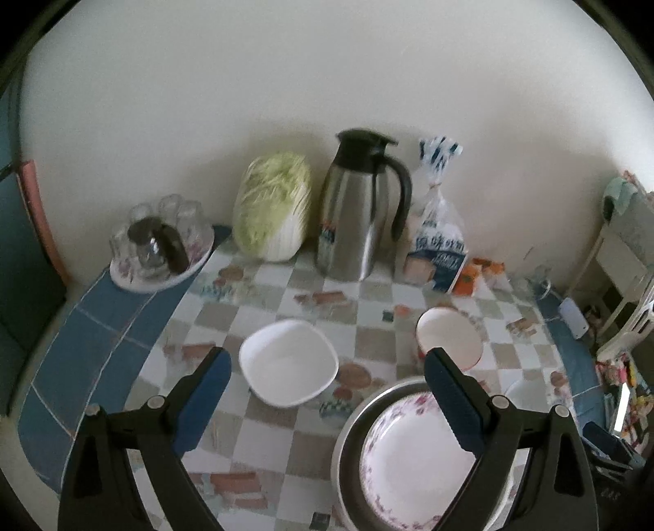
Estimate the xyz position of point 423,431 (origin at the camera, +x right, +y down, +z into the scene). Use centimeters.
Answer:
(12.1, 18.8, 25.5)

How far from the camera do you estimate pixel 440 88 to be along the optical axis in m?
0.335

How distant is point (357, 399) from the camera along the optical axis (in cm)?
31.7

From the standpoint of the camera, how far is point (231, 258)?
50.6 cm

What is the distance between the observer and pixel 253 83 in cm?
37.2

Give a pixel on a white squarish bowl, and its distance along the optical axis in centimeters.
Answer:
(288, 364), 33.7 centimeters

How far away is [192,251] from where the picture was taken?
48.8 centimetres

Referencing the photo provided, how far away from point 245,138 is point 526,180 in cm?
63.9

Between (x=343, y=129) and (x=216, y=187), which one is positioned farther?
(x=216, y=187)

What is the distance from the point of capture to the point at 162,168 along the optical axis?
498mm

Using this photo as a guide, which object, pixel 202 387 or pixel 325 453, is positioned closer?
pixel 202 387

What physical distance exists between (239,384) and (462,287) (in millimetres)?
464

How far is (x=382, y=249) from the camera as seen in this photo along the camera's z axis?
58.7 cm

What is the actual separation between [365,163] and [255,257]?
28.9 centimetres

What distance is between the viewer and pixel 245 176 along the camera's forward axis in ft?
1.319

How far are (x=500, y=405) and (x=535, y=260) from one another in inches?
25.37

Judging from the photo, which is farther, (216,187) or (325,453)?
(216,187)

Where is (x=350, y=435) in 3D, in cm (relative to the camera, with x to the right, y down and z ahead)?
(2.6, 16.0, 22.4)
